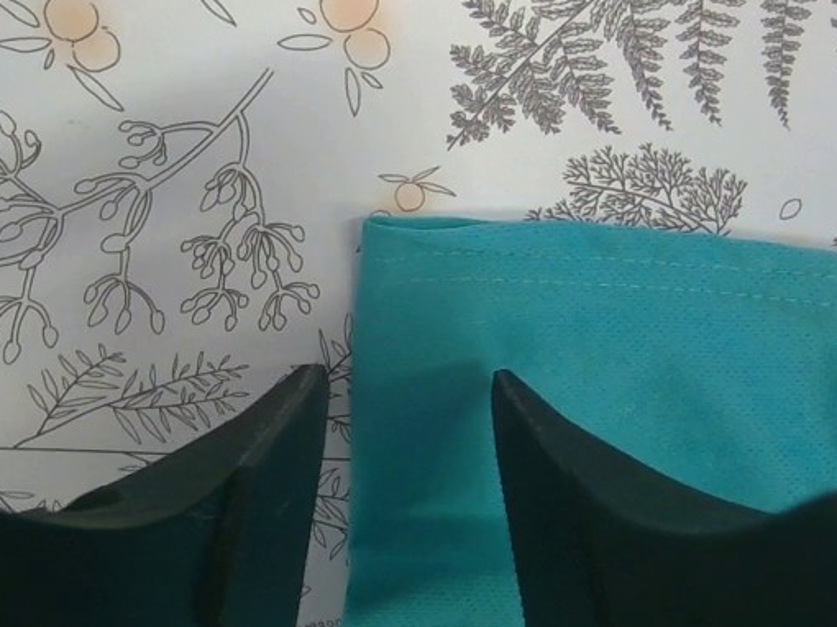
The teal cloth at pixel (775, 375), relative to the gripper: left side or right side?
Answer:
right
